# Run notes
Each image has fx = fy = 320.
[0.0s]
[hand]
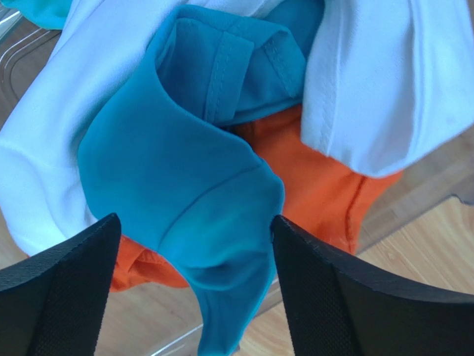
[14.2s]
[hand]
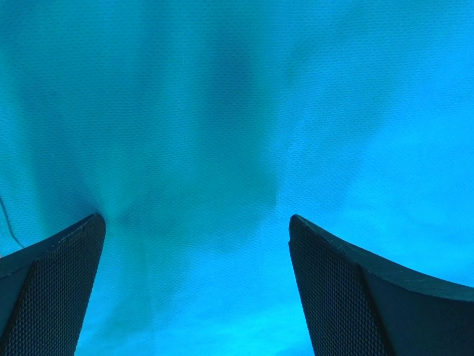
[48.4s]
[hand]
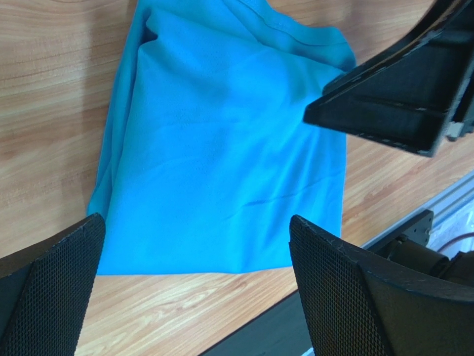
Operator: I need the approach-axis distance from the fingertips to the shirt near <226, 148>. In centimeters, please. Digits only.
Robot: 9.5
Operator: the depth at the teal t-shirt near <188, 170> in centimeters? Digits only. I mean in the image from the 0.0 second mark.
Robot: 14.5
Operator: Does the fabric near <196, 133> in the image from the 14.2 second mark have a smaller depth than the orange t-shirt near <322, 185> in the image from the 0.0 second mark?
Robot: yes
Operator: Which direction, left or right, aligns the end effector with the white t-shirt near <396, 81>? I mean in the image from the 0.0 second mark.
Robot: right
